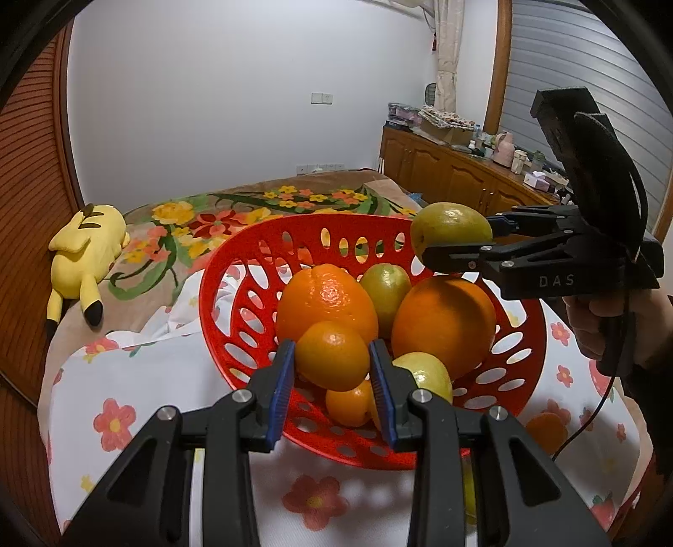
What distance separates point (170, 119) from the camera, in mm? 1236 millimeters
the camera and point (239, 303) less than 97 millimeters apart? No
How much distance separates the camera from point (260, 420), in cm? 6.9 centimeters
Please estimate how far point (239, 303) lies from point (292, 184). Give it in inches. 45.3 inches
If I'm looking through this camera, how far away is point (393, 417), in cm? 7.2 centimeters
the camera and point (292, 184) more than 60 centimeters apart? Yes
